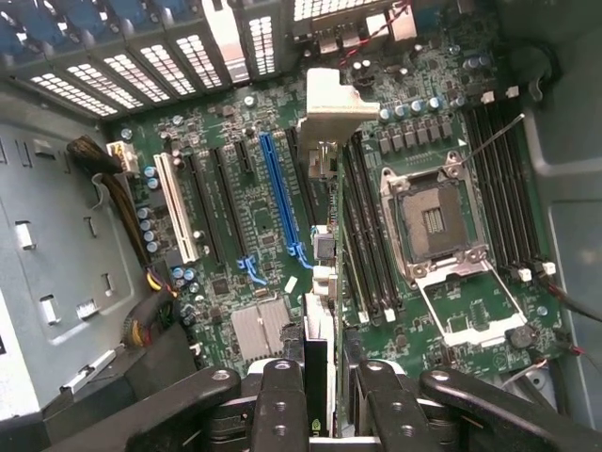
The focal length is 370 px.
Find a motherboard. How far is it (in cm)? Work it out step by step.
Pixel: (230, 206)
Edges: (168, 272), (532, 179)
Span in the image = √((532 - 168)² + (272 - 179)²) = 376 px
Actual span ≈ 30.8 cm
Distance = focal length × actual span / span in the image = 370 × 30.8 / 376 = 30.3 cm
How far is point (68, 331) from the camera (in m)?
0.189
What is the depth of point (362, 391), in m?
0.102
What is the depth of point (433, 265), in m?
0.303
